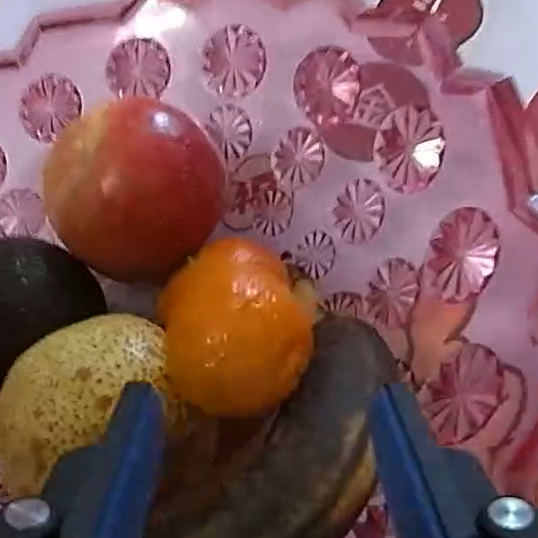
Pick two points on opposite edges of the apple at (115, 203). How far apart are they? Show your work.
True size ≈ 6.3 cm
Opposite edges: (69, 250), (197, 123)
Size in pixels = √((197 - 69)² + (250 - 123)²) = 180 px
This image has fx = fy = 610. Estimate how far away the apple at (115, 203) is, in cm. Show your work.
Depth = focal length × true size / size in pixels = 610 × 6.3 / 180 = 21.4 cm
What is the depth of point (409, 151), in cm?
19.8
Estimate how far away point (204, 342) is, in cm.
15.3
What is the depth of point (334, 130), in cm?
22.2
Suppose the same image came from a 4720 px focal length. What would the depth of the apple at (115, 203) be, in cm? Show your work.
Depth = focal length × true size / size in pixels = 4720 × 6.3 / 180 = 165.2 cm
